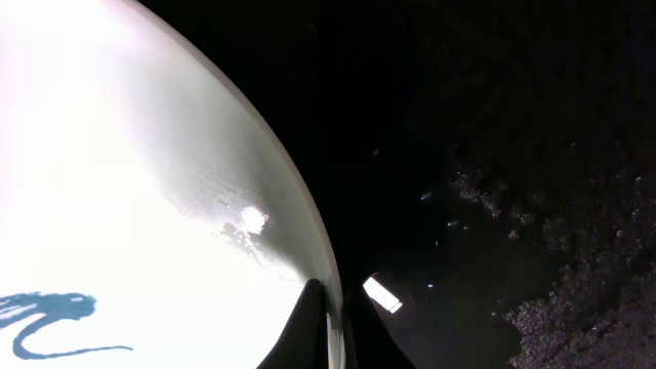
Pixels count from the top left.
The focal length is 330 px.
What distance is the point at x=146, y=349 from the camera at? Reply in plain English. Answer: The z-distance from the camera to the point at x=146, y=349 is 11.7 cm.
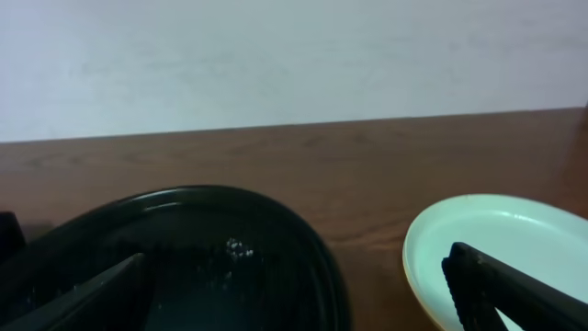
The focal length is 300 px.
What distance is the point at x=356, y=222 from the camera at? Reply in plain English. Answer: The z-distance from the camera to the point at x=356, y=222 is 35.8 cm.
